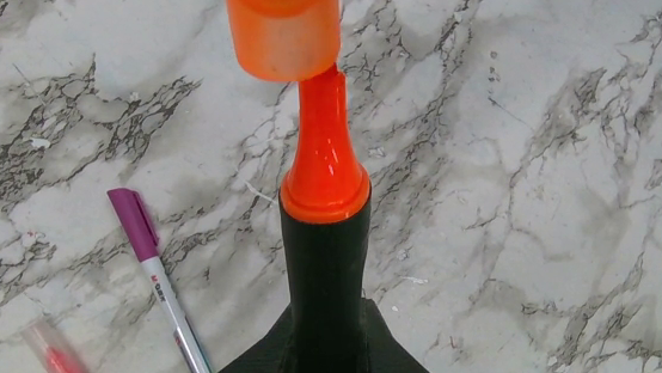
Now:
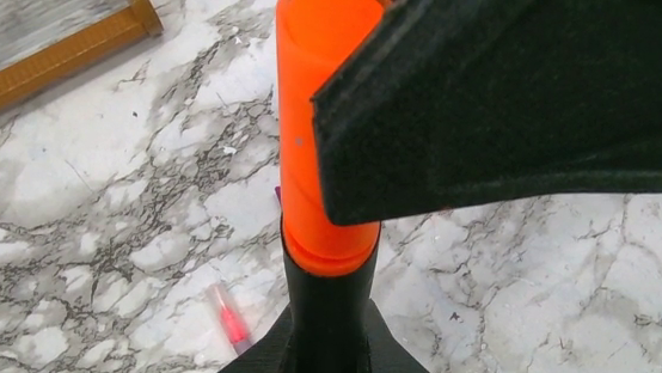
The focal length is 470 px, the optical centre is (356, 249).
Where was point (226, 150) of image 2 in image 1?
[35, 142]
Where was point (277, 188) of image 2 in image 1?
[112, 191]
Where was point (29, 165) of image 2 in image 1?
out of view
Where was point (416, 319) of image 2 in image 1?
hidden
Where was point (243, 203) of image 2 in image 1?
[66, 213]
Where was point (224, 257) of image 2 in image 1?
[45, 284]
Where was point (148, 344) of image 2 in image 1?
out of view
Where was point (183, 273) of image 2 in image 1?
out of view
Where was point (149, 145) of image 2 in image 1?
out of view
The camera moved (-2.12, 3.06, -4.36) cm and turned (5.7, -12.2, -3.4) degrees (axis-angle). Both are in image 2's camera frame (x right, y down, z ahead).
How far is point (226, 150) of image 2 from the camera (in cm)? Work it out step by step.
Same point in image 1: (35, 142)
Lens distortion: small
Corrected for the turn = (35, 142) rotated by (-5.7, 12.2, 3.4) degrees = (173, 185)
Parallax in x = 173 - 226 = -53 px
Pixels from centre = 173 - 356 = -183 px
Depth = (focal length * move right - pixels from centre * move ahead) / parallax = (470 * (-2.12) - (-183) * (-4.36)) / (-53) = (-996.4 - 797.88) / (-53) = -1794.28 / (-53) = 33.9 cm
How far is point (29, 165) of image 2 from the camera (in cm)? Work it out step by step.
Same point in image 1: out of view, so can't triangulate
Depth ~ 31.4 cm
